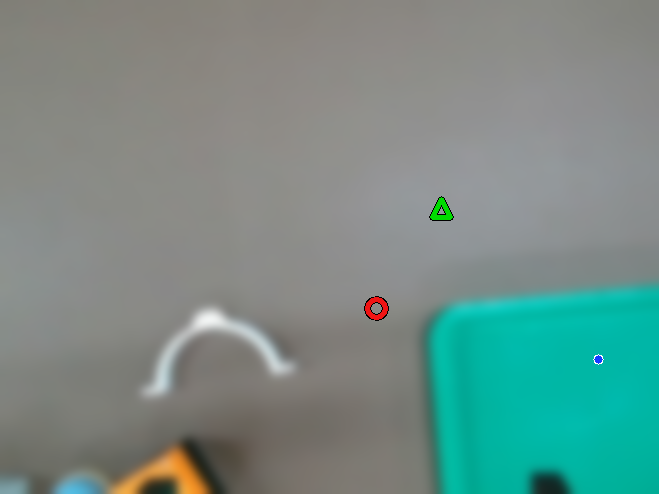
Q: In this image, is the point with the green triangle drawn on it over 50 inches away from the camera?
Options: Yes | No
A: No
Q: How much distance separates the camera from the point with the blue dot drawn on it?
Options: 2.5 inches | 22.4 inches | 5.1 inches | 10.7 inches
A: 22.4 inches
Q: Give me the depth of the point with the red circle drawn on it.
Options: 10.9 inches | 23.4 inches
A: 23.4 inches
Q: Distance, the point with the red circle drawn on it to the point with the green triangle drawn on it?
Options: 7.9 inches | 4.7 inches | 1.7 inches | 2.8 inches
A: 4.7 inches
